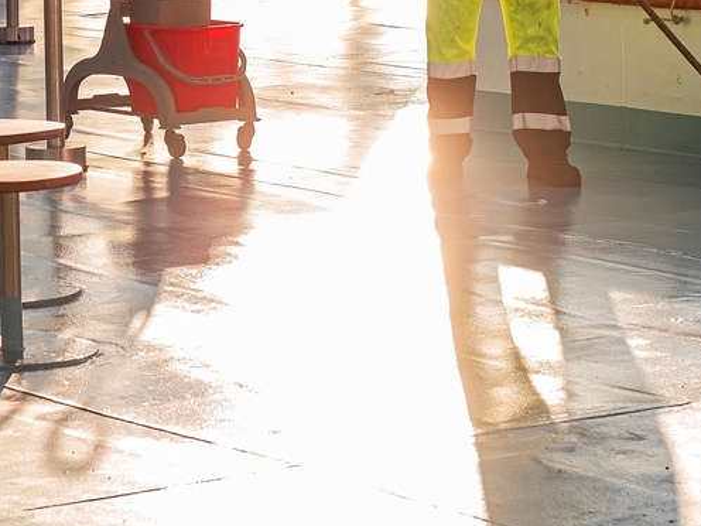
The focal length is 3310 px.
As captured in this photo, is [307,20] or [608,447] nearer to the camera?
[608,447]

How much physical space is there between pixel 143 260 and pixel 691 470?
3589mm

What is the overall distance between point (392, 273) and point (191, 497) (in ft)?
11.1

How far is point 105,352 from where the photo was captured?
26.6ft

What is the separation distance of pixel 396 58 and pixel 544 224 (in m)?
7.74

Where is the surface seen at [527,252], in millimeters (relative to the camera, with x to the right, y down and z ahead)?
(538, -32, 10054)

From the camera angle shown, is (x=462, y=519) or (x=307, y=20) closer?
(x=462, y=519)

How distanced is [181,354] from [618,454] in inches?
65.4

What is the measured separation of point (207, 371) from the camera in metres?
7.78

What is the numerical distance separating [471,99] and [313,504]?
6.20m

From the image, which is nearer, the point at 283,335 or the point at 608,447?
the point at 608,447

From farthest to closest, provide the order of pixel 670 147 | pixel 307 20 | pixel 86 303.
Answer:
pixel 307 20, pixel 670 147, pixel 86 303

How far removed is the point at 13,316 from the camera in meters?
7.97

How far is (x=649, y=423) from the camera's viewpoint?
23.2ft

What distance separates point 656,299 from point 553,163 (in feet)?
9.96

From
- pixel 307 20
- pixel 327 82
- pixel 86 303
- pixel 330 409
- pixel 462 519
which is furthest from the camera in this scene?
pixel 307 20

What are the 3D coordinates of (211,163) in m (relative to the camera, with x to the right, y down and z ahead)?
(-0.55, -0.39, 12.94)

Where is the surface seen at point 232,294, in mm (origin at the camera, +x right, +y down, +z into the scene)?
(-325, 88, 9117)

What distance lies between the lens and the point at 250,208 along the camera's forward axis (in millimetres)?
11300

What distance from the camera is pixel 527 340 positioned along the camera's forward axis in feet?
27.2

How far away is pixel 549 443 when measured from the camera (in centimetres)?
683

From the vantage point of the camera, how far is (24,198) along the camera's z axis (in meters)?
11.6

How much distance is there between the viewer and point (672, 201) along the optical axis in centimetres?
1156
